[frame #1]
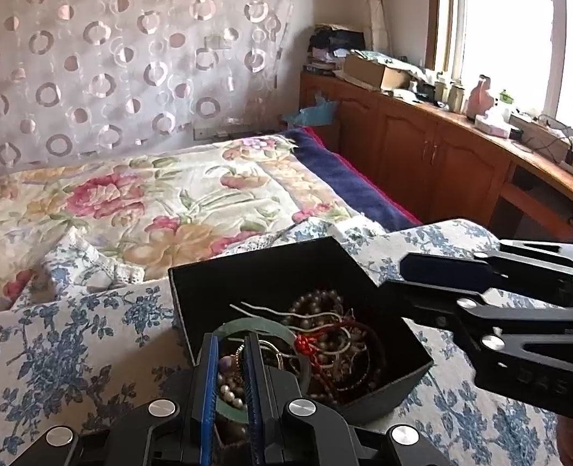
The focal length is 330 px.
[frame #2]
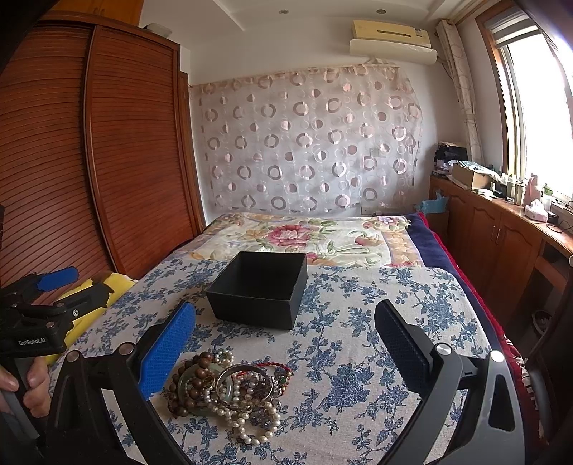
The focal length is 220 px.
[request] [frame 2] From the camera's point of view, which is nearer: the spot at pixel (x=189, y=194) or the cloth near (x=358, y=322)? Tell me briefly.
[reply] The cloth near (x=358, y=322) is nearer.
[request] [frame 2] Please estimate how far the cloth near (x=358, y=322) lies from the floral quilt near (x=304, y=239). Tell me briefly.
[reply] That's roughly 0.959 m.
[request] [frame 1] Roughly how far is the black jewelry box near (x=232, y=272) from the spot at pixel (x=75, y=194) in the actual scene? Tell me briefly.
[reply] Straight line: 1.008 m.
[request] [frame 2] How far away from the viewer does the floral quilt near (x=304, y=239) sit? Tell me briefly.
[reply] About 1.243 m from the camera.
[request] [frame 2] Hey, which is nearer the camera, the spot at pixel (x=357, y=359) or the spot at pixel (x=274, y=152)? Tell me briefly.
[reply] That's the spot at pixel (x=357, y=359).
